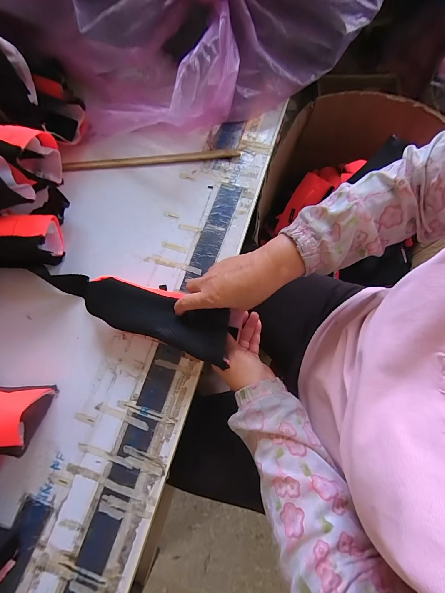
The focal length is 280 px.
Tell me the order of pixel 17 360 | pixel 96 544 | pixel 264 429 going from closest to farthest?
1. pixel 264 429
2. pixel 96 544
3. pixel 17 360

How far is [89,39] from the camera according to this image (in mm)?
459

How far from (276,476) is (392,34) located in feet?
5.019

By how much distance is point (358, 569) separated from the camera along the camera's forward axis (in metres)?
0.233

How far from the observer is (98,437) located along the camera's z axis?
1.270 ft

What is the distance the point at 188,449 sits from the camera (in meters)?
0.474

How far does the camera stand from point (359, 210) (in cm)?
29.2

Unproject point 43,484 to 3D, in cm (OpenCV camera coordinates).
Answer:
(-24.1, 25.5, 37.2)

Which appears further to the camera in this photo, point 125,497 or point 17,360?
point 17,360

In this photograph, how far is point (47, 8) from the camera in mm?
435

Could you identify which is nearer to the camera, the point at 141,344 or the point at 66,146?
the point at 141,344

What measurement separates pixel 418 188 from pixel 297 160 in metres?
0.806

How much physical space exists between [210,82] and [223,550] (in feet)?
4.382

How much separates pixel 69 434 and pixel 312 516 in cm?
32.8

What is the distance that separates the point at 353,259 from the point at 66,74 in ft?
2.055

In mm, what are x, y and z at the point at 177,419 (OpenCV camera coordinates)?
(-63, 175, 391)

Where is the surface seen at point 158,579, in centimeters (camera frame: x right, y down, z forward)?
(-21.2, 94.5, 92.0)

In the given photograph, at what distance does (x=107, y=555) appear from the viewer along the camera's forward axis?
34.9cm

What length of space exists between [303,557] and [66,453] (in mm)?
321

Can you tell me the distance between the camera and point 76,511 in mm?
364

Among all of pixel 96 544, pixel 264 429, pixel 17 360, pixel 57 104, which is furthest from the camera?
pixel 57 104

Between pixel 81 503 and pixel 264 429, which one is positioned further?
pixel 81 503

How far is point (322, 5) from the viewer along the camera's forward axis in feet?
1.517
